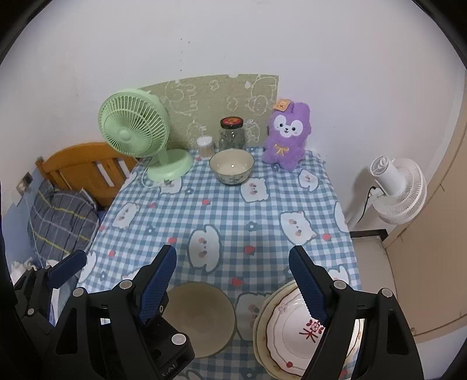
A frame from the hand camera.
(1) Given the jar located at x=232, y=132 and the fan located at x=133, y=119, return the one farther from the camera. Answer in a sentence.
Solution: I'd go with the jar.
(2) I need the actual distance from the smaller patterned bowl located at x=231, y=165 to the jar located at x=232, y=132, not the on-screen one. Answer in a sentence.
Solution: I get 10 cm.
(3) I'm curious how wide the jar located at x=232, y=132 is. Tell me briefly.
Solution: Somewhere near 8 cm.
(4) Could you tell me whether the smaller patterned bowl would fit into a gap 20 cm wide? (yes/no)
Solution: Yes
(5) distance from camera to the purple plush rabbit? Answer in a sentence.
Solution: The purple plush rabbit sits about 49 cm away.
